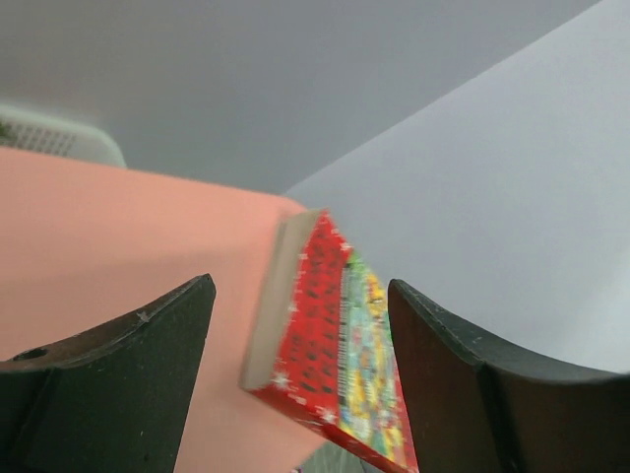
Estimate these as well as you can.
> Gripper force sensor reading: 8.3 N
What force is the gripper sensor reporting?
8.3 N
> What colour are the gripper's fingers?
Black or very dark grey.
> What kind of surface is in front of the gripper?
It is a plain, flat surface in a pinkish-orange colour.
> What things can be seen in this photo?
There is a box-like or book-like object with a colourful pattern, part of a basket with holes in it, and two dark gripper fingers.
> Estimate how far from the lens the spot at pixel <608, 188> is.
~663 mm.
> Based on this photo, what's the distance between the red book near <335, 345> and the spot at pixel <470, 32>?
~579 mm.
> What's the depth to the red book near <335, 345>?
~260 mm.
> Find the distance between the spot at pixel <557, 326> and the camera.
~707 mm.
